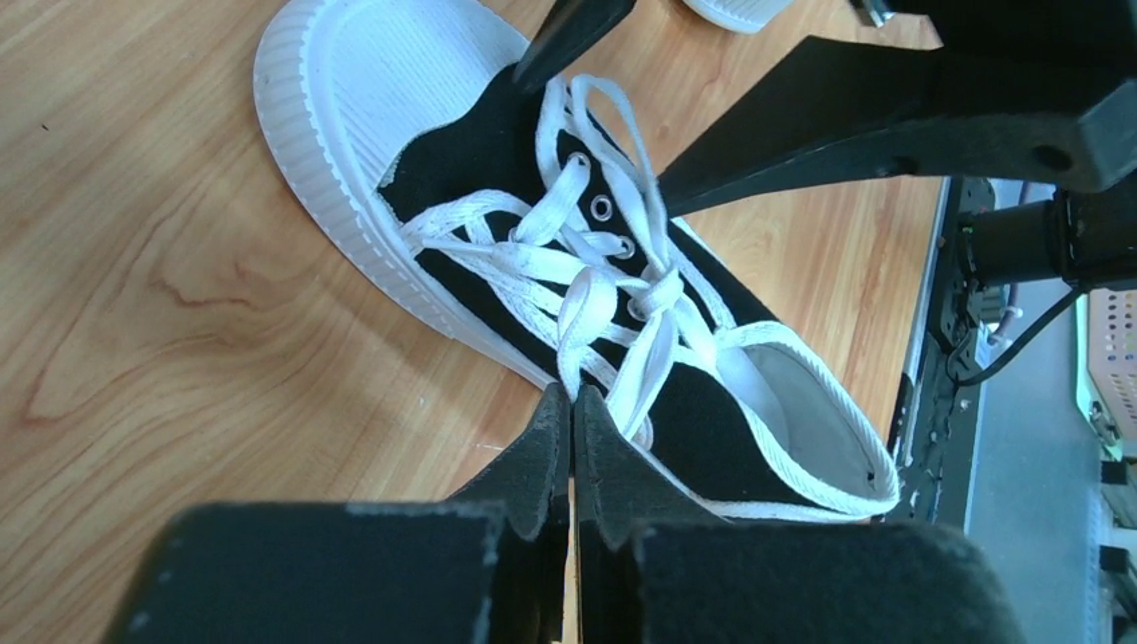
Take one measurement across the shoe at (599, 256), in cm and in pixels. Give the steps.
Real size ≈ 22.6 cm
Edge pixels: (264, 35), (878, 439)
Apparent size = √((878 − 264)² + (439 − 35)²) = 735 px
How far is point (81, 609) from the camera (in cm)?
13.5
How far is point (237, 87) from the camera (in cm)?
16.6
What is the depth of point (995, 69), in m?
0.120
